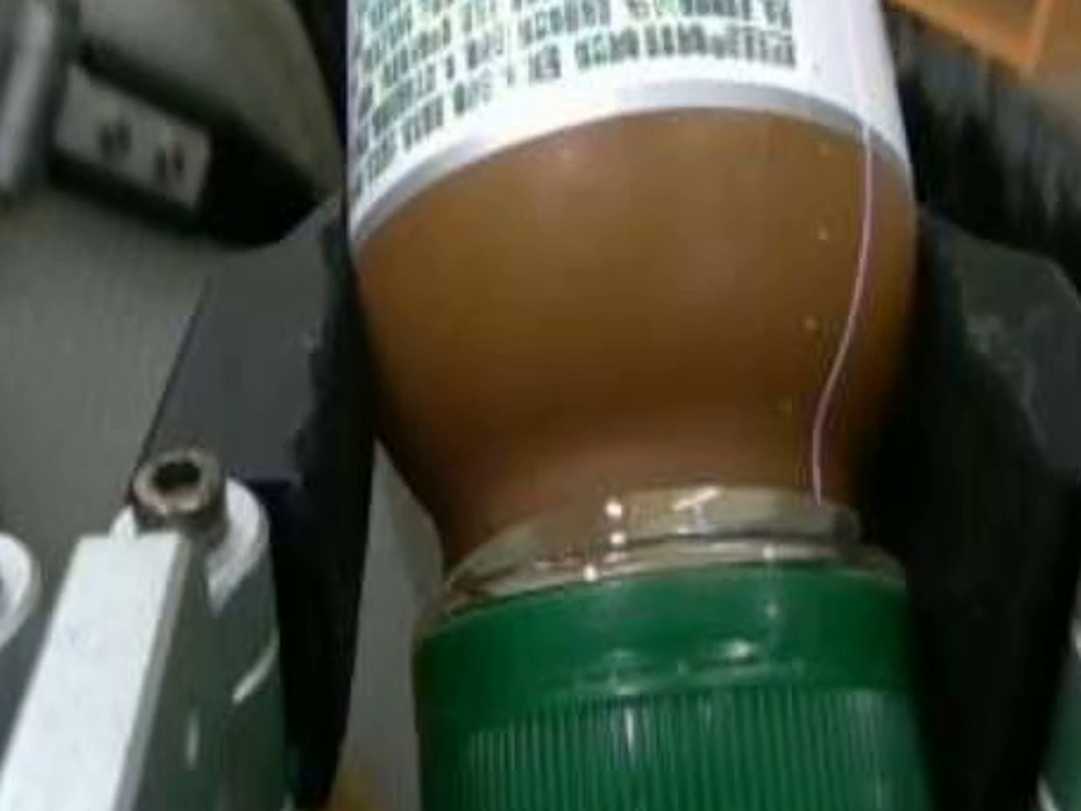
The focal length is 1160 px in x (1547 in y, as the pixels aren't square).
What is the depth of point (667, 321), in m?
0.097
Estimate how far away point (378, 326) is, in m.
0.109
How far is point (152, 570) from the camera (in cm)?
7.5
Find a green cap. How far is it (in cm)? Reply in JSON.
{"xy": [669, 760], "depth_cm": 8.6}
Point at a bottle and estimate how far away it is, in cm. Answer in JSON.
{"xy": [638, 219], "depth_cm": 9.6}
